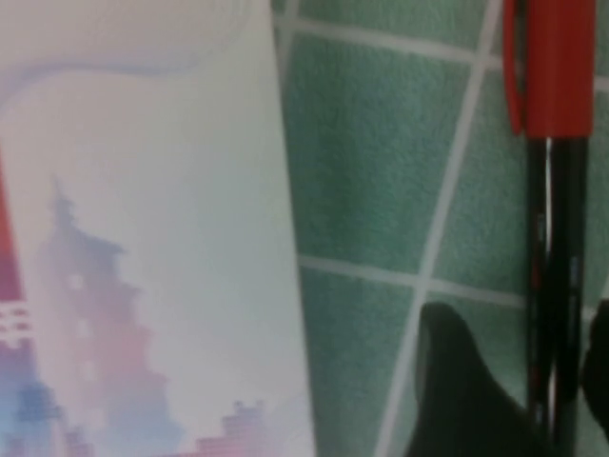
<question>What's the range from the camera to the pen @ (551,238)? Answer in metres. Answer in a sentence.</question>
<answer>The camera sees the pen @ (551,238) at a depth of 0.130 metres.</answer>
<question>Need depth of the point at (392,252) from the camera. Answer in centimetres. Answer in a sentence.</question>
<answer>In this image, the depth of the point at (392,252) is roughly 13.9 centimetres.</answer>
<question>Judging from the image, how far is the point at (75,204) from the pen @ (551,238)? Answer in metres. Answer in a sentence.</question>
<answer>A string stretched from the point at (75,204) to the pen @ (551,238) would measure 0.101 metres.</answer>
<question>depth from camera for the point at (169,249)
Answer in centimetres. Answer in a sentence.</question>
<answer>From the lens, the point at (169,249) is about 11.4 centimetres away.</answer>
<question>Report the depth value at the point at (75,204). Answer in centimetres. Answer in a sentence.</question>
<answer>The point at (75,204) appears at a camera distance of 11.1 centimetres.</answer>
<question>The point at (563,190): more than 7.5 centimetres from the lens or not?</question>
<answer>yes</answer>
